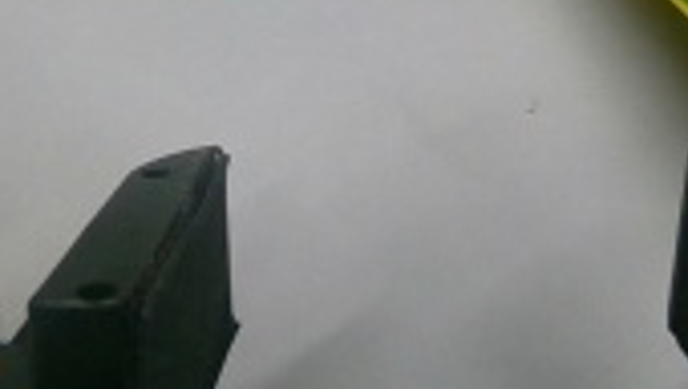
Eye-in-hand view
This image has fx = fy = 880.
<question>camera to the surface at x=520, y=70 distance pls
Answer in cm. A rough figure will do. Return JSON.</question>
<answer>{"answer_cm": 15}</answer>
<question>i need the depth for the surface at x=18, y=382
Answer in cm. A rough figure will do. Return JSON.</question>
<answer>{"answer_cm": 6}</answer>
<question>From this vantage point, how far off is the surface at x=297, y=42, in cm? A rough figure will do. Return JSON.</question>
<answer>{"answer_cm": 15}</answer>
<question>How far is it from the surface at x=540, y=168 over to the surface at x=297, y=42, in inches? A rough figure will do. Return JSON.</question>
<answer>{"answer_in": 2}</answer>
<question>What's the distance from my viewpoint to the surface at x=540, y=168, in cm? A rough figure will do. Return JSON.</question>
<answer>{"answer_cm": 14}</answer>
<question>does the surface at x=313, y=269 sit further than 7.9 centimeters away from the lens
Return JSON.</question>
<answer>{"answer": true}</answer>
